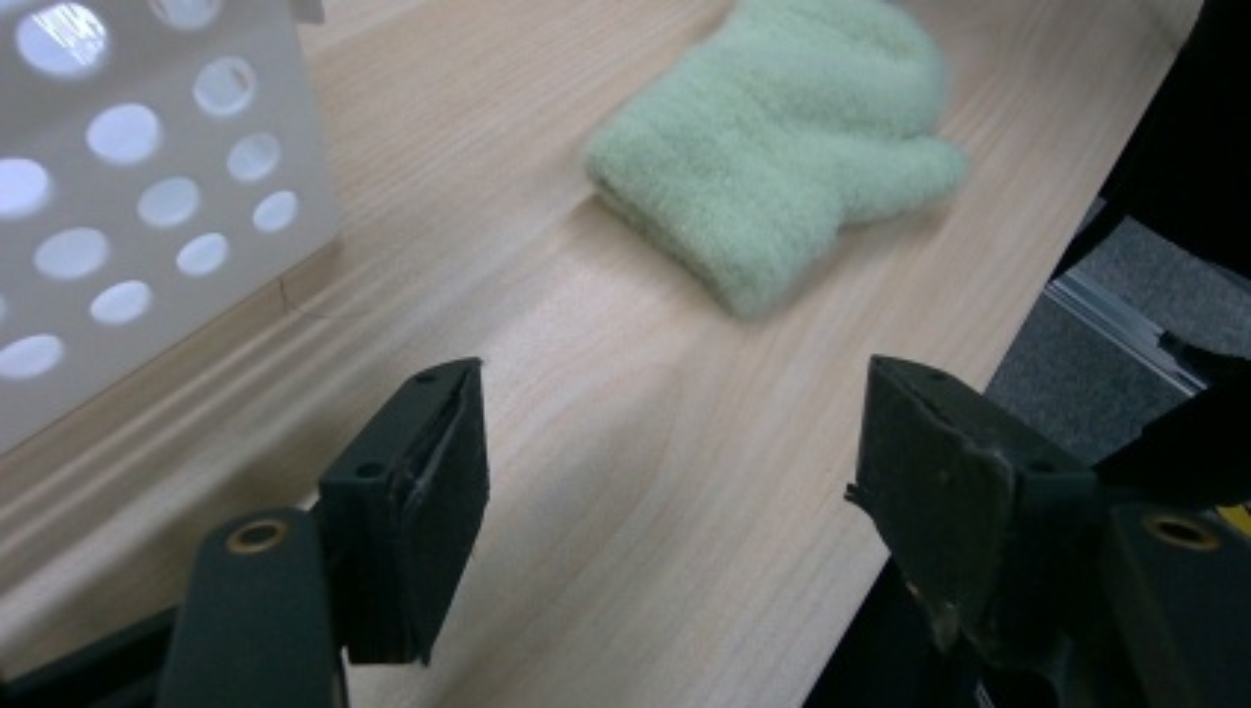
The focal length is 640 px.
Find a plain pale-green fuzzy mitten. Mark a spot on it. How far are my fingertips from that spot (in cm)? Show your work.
Where the fingertips would meet: pixel (680, 396), depth: about 11.4 cm
Plain pale-green fuzzy mitten: pixel (774, 146), depth: about 15.8 cm
Forward = object depth - fingertip depth = 15.8 - 11.4 = 4.4 cm
Right of the fingertips: about 2.7 cm
Down from the fingertips: about -5.9 cm
Distance = sqrt(forward^2 + right^2 + down^2) = sqrt(4.4^2 + 2.7^2 + (-5.9)^2) = 7.8 cm
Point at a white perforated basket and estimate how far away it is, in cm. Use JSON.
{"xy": [166, 199], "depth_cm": 10.0}
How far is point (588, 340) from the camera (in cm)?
14.9
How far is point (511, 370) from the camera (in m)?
0.142
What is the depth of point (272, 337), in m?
0.134
